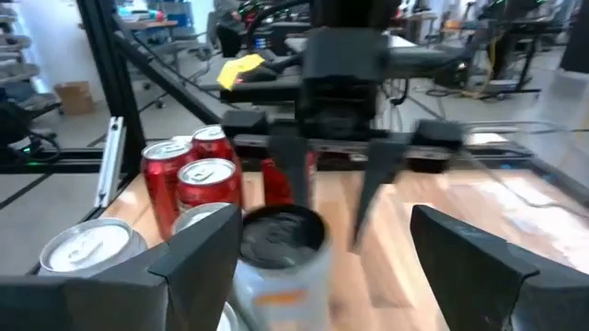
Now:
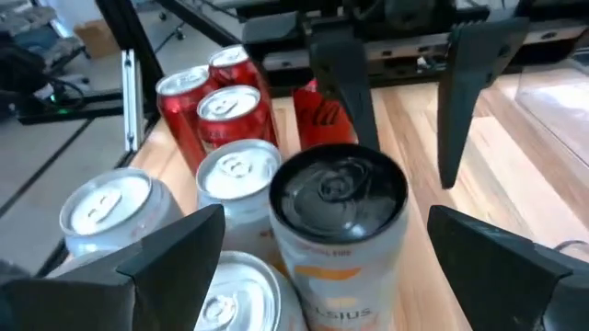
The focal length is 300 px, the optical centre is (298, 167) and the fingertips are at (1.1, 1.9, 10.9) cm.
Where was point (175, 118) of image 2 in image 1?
[155, 179]
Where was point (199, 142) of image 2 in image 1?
[174, 203]
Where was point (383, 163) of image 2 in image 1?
[312, 218]
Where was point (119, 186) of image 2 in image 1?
[100, 232]
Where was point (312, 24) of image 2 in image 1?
[272, 121]
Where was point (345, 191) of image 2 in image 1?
[287, 237]
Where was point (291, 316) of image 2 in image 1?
out of view
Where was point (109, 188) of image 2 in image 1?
[92, 234]
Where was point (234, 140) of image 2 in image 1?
[208, 202]
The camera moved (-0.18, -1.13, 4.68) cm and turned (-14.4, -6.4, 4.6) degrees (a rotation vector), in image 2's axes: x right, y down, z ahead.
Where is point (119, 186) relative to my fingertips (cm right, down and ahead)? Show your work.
In image 1: (100, 232)
Lens distortion: small
Without the rotation = (100, 232) rotated by (14.4, 6.4, -4.6) degrees = (152, 167)
Shift in x = 152 - 119 = 33 px
Pixels from centre = 152 - 298 = -146 px
Depth = (focal length * move right - pixels from centre * move ahead) / shift = (300 * (-0.18) - (-146) * 4.68) / 33 = (-54 - (-683.28)) / 33 = 629.28 / 33 = 19.1 cm
Right of the camera: about -11.6 cm
Down from the camera: about 1.2 cm
Offset = (right, down, depth) - fingertips = (-11.6, 1.2, 19.1) - (1.1, 1.9, 10.9) = (-12.7, -0.7, 8.2) cm
Is that point where the fingertips would close? no
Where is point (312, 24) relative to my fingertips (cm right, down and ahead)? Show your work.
In image 1: (272, 121)
Lens distortion: small
Without the rotation = (272, 121) rotated by (14.4, 6.4, -4.6) degrees = (298, 40)
Shift in y = 40 - 24 = 16 px
Pixels from centre = 40 - 167 = -127 px
Depth = (focal length * move down - pixels from centre * move ahead) / shift = (300 * (-1.13) - (-127) * 4.68) / 16 = (-339 - (-594.36)) / 16 = 255.36 / 16 = 16.0 cm
Right of the camera = (x - centre x) * depth / focal length = (312 - 298) * 16.0 / 300 = 0.7 cm
Down from the camera = (y - centre y) * depth / focal length = (24 - 167) * 16.0 / 300 = -7.6 cm
Offset = (right, down, depth) - fingertips = (0.7, -7.6, 16.0) - (1.1, 1.9, 10.9) = (-0.4, -9.5, 5.1) cm
Is that point where the fingertips would close? no
